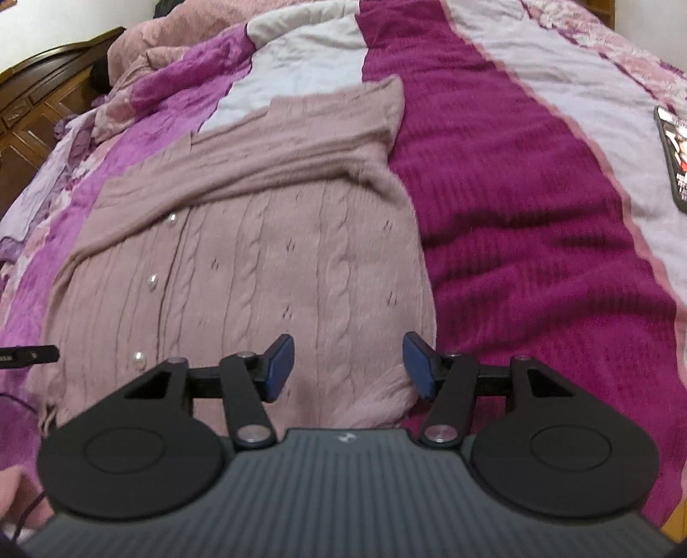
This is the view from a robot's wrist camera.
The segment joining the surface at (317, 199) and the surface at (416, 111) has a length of 6.3 in.
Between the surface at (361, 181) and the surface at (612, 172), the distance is 8.5 in.
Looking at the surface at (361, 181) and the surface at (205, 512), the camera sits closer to the surface at (205, 512).
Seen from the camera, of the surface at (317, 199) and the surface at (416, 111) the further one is the surface at (416, 111).
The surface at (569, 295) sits 5.6 in from the camera.
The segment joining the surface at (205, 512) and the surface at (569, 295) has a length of 7.1 in.
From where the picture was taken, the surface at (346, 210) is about 9.0 in away.
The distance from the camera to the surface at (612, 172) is 7.4 in.
